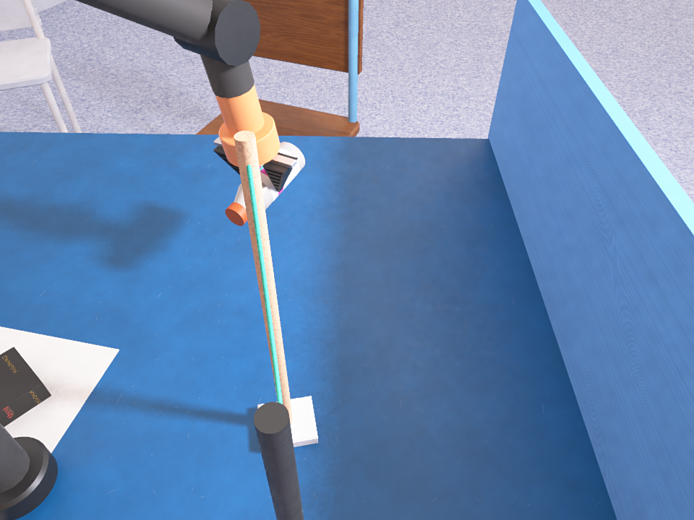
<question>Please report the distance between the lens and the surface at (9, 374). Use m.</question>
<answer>0.659 m.</answer>
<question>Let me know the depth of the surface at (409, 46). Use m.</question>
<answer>3.247 m.</answer>
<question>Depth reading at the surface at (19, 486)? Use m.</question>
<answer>0.551 m.</answer>
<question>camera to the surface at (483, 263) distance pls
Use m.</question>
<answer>0.851 m.</answer>
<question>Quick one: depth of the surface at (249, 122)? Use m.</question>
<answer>0.615 m.</answer>
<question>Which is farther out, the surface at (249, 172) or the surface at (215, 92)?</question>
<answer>The surface at (215, 92).</answer>
